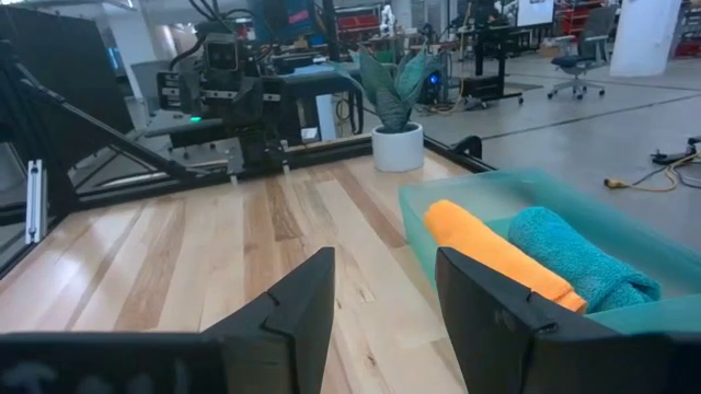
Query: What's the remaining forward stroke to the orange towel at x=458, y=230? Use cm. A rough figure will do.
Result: 26 cm
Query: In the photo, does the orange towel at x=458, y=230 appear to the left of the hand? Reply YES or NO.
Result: NO
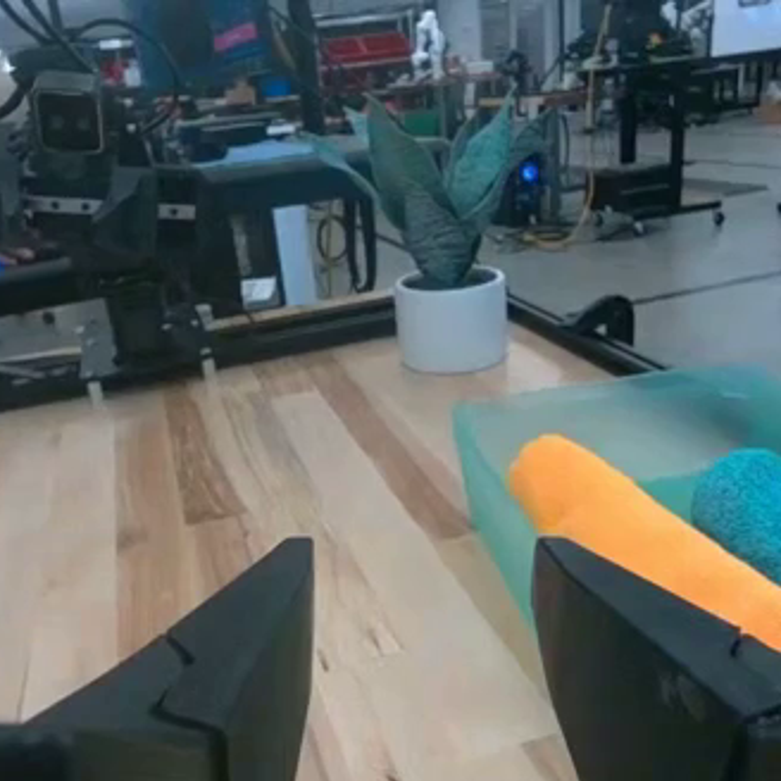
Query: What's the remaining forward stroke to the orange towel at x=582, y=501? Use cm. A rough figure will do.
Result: 26 cm
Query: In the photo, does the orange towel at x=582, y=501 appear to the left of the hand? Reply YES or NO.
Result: NO
